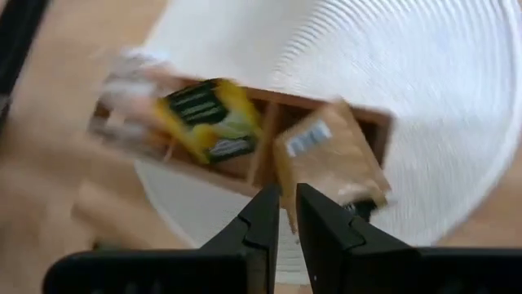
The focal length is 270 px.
Q1. In this photo, is the gripper on the left or the right side of the tan sachet at x=330, y=155?
A1. left

Q2. I need the green-yellow sachet at x=208, y=118 lined up with the gripper without moving the gripper. Should I move it left or right, as it appears in the image?
A2. right

Q3. Does a forward move of 20 cm take the gripper's fingertips past the green-yellow sachet at x=208, y=118? Write 1 for yes and 0 for no.
A3. 1

